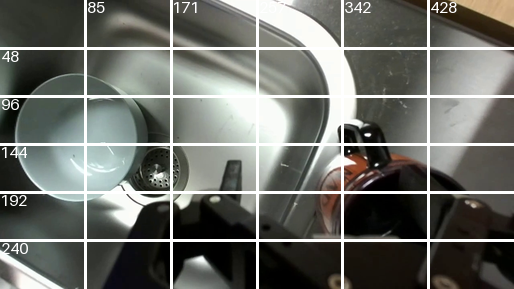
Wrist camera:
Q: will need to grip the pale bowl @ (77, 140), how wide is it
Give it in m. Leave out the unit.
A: 0.180
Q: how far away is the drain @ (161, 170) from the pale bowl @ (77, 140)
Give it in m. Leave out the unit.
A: 0.146
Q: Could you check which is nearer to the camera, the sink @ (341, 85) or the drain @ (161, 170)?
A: sink
